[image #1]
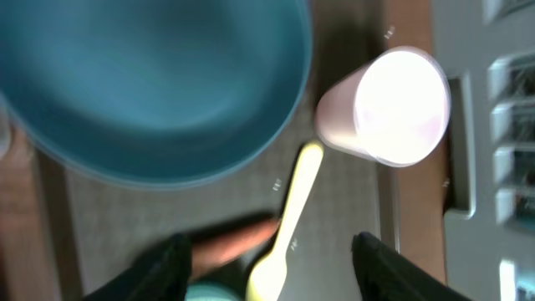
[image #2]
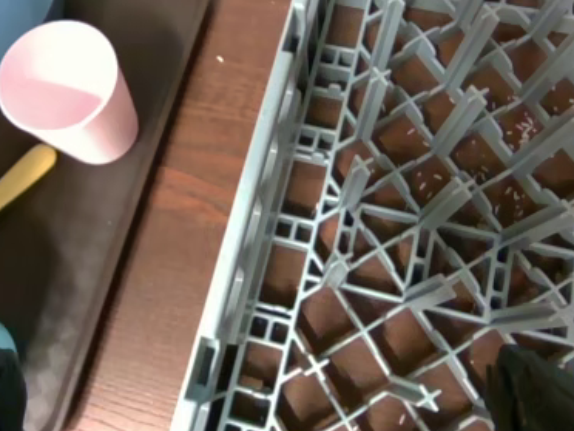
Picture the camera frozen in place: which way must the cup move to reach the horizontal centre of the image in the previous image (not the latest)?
left
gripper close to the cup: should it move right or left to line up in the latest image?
left
